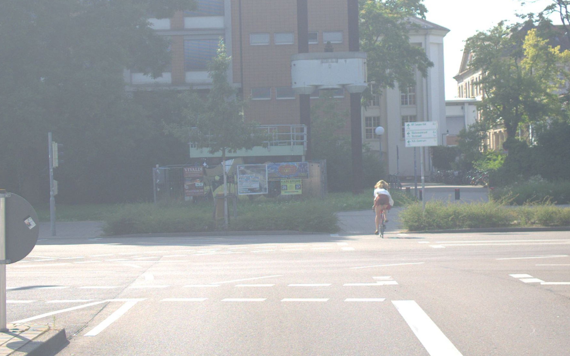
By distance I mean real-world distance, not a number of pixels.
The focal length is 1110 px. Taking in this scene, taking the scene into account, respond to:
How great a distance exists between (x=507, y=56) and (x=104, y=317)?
63.9 m

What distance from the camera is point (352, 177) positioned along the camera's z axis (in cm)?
5563

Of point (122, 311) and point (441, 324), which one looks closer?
point (441, 324)

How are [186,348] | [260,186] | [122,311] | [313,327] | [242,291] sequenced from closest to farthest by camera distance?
[186,348] < [313,327] < [122,311] < [242,291] < [260,186]

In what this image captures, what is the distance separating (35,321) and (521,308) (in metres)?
4.91

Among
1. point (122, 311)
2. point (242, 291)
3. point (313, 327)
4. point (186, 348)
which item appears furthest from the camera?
point (242, 291)

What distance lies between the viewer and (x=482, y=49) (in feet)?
239

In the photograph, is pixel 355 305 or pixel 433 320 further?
pixel 355 305

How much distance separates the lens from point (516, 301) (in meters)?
12.0

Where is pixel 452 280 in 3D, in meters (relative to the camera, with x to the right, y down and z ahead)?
(2.20, 1.34, 14.50)

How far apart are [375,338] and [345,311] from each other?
1.73 m

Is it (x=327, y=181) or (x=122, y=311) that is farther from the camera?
(x=327, y=181)

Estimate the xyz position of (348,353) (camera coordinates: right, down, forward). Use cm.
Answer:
(51, 141, 894)

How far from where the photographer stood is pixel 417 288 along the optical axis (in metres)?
13.7

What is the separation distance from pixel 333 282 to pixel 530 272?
2.91 meters

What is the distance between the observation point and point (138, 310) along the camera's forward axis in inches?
470

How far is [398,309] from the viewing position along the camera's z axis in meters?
11.4

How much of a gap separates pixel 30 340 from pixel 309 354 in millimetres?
2241

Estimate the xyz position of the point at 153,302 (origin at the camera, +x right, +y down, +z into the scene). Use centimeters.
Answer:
(-150, 141, 1258)

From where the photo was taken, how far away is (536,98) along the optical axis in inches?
2752

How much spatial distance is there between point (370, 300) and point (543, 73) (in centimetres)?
5929

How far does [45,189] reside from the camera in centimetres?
5132

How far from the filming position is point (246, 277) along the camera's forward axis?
1620cm
